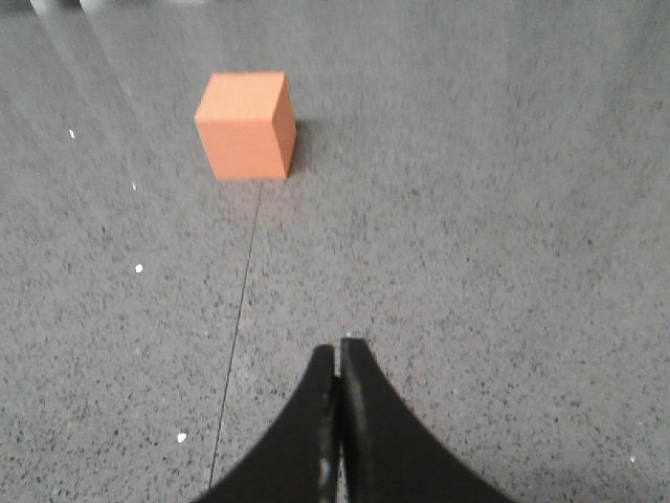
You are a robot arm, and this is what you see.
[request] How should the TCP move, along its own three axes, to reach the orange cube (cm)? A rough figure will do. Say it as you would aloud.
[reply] Seven centimetres to the left, then two centimetres up, then twenty-nine centimetres forward.
